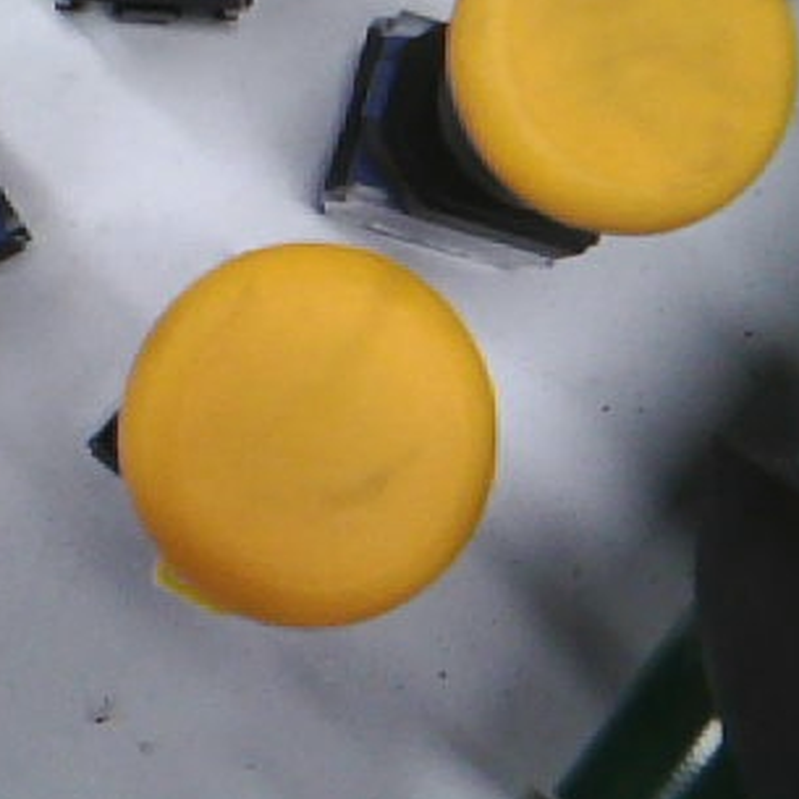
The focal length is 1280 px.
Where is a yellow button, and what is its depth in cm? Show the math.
Location: (310, 444)
Edge pixels: (306, 244), (306, 624)
Size in the image = 624 - 244 = 380 px
True size: about 3.8 cm
Depth = focal length * true size / size in the image = 1280 * 3.8 / 380 = 12.8 cm
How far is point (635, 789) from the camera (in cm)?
13.9
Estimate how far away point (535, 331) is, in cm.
20.9
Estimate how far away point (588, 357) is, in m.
0.210
